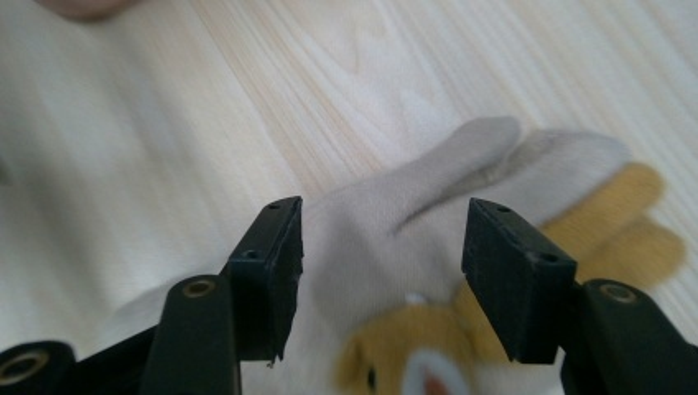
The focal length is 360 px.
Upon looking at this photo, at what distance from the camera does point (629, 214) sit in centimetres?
13.5

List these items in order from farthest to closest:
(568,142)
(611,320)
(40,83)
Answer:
(40,83)
(568,142)
(611,320)

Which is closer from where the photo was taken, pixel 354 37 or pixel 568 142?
pixel 568 142

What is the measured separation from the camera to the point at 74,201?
0.512 feet

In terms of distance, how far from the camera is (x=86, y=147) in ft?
0.527

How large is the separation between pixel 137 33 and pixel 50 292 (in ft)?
0.402

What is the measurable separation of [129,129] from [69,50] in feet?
0.171

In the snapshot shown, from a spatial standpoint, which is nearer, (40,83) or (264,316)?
(264,316)

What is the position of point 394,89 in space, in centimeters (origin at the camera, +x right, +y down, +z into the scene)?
(2.1, -4.9, 16.3)

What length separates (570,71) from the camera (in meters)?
0.163

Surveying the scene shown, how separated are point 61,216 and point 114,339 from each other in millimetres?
59

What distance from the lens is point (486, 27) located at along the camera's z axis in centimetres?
16.8

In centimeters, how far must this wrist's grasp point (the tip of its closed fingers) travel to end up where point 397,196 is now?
3.4

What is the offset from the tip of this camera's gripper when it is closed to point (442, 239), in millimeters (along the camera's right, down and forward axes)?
(28, 10, 27)

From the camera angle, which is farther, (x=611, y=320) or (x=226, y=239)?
(x=226, y=239)

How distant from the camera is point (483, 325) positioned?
0.126 m

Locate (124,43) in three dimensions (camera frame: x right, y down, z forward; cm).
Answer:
(-10.7, -7.3, 17.0)

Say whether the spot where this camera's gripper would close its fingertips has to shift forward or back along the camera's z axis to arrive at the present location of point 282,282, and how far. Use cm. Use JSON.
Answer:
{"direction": "back", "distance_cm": 3.4}

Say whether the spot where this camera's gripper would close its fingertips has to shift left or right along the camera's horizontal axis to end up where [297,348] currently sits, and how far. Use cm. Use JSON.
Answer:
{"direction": "left", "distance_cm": 2.8}

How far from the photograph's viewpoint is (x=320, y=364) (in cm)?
12.8

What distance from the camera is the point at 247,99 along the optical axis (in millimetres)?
163

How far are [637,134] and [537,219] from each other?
69 millimetres

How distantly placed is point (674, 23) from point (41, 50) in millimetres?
299

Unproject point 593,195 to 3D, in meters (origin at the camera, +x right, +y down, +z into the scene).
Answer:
(0.095, -0.001, 0.138)

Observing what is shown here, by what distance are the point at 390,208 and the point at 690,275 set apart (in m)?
0.126

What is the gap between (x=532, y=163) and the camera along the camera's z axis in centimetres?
14.5

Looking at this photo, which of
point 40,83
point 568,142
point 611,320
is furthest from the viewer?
point 40,83
